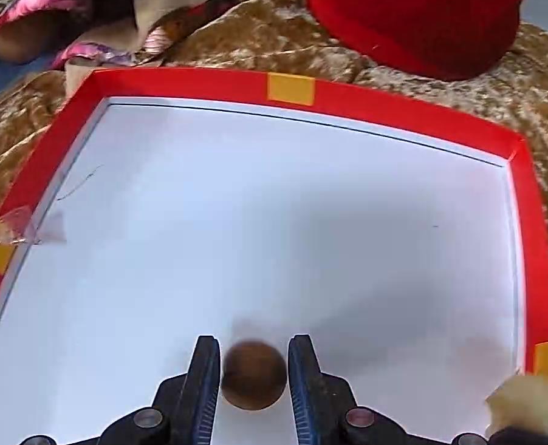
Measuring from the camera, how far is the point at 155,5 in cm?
20.0

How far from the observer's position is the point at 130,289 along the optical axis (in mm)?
158

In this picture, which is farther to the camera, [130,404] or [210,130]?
[210,130]

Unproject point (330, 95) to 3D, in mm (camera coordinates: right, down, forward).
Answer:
(30, -68, 191)

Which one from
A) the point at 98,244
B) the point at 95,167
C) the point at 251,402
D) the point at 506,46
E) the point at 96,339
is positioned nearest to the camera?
the point at 251,402

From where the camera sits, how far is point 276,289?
0.519 feet

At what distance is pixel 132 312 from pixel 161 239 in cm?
3.8

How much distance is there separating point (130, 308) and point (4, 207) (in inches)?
3.30

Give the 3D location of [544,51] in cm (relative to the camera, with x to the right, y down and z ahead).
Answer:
(24.6, -15.9, 24.8)

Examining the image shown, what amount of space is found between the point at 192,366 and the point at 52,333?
0.311ft

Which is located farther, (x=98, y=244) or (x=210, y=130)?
(x=210, y=130)

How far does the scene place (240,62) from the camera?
221 mm

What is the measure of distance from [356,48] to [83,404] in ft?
0.87

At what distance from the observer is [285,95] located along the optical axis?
19.7 cm

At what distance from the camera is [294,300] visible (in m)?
0.16

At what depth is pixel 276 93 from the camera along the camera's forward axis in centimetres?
19.8

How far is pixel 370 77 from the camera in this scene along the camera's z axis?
23.0 cm

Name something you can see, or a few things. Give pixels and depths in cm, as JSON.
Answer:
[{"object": "red velvet bag", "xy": [417, 3], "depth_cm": 18.8}, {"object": "round brown fruit", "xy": [254, 377], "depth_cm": 12.2}, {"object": "red-rimmed tray", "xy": [210, 85], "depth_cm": 20.1}]
